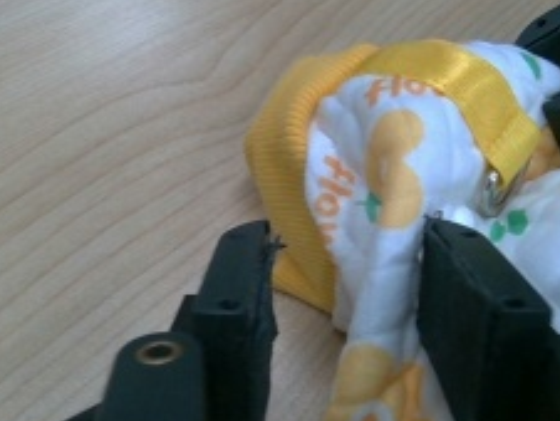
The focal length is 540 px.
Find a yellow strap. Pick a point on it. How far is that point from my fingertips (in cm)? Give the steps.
Where the fingertips would meet: at (338, 271), depth ≈ 11.4 cm
Yellow strap: at (439, 65), depth ≈ 12.0 cm
Ahead = object depth - fingertip depth = 12.0 - 11.4 = 0.6 cm
Right of the fingertips ≈ 2.3 cm
Down from the fingertips ≈ -4.5 cm
Distance = √(ahead² + right² + down²) = √(0.6² + 2.3² + (-4.5)²) = 5.1 cm
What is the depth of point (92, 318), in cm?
14.8
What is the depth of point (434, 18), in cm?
23.5
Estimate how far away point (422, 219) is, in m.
0.093
